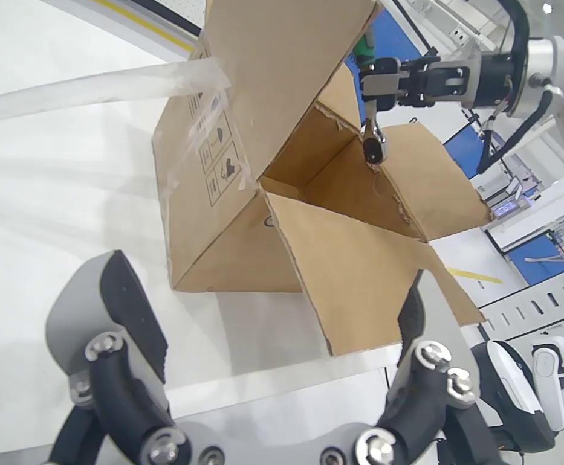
1. Estimate the camera's range to the point at (181, 116).
33 cm
2. what's the gap in depth from the point at (20, 445) to the point at (514, 412)
144 cm
3. Distance, the point at (181, 116) to the point at (144, 164)?
9 cm
4. What's the distance between the point at (514, 412) and the point at (20, 445)?
233 cm
5. Camera distance of the point at (442, 226)?
42 cm
6. The point at (438, 126) vs the point at (303, 163): is the first one nearer the camera?
no
7. So how far away from us is the point at (144, 164) in this picture?
37 cm
8. Kindly provide the distance between the point at (303, 163) and the point at (438, 126).
376 cm
